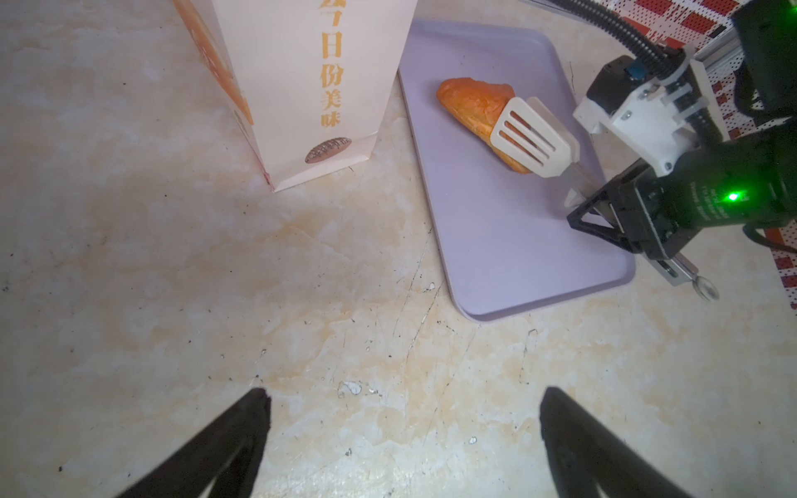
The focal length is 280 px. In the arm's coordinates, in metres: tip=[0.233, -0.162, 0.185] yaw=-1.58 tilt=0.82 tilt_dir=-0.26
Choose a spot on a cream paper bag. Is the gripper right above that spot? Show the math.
Cream paper bag: at (303, 59)
Spot straight below the gripper: (351, 369)
Offset right in the image ≈ -0.051 m
Offset up in the image ≈ 0.170 m
Image right, in the arm's axes = (cos(yaw), sin(yaw)) = (cos(-1.58), sin(-1.58)) = (-0.009, -1.000)
Image up, in the arm's axes = (-sin(yaw), cos(yaw)) = (1.000, -0.009)
Move = offset right * image right + offset up * image up = -0.051 * (-0.009, -1.000) + 0.170 * (1.000, -0.009) = (0.170, 0.049) m
New position = tip + move = (0.233, -0.162) + (0.170, 0.049) = (0.403, -0.113) m
Distance to move = sqrt(0.170^2 + 0.049^2) = 0.177 m
Lined up (within 0.02 m)? 0.177 >= 0.02, so no
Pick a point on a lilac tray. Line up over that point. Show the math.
Lilac tray: at (521, 263)
Spot straight below the gripper: (351, 369)
Offset right in the image ≈ 0.192 m
Offset up in the image ≈ 0.103 m
Image right, in the arm's axes = (cos(yaw), sin(yaw)) = (cos(-1.58), sin(-1.58)) = (-0.009, -1.000)
Image up, in the arm's axes = (-sin(yaw), cos(yaw)) = (1.000, -0.009)
Move = offset right * image right + offset up * image up = 0.192 * (-0.009, -1.000) + 0.103 * (1.000, -0.009) = (0.101, -0.193) m
New position = tip + move = (0.233, -0.162) + (0.101, -0.193) = (0.334, -0.355) m
Distance to move = sqrt(0.101^2 + (-0.193)^2) = 0.218 m
Lined up already (within 0.02 m)? 0.218 >= 0.02, so no
